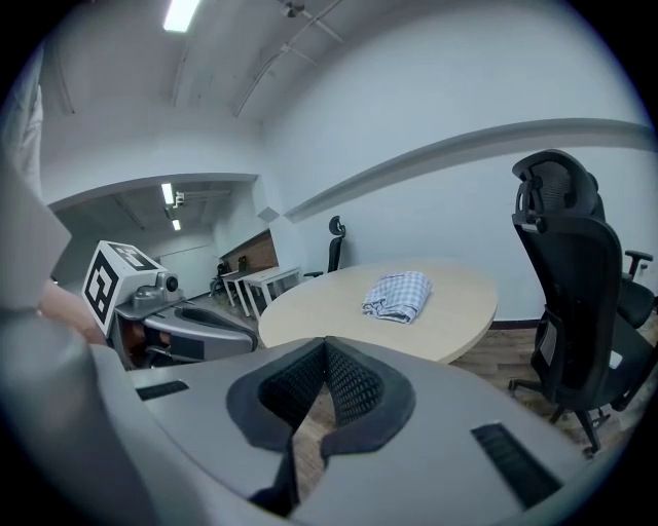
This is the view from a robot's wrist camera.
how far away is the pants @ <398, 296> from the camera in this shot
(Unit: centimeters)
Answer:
The depth is 40.0 centimeters.
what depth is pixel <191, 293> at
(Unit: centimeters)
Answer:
About 494.5 centimeters.
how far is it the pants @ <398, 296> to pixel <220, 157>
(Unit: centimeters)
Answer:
Approximately 242.2 centimeters.
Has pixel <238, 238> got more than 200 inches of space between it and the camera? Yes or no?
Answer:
no
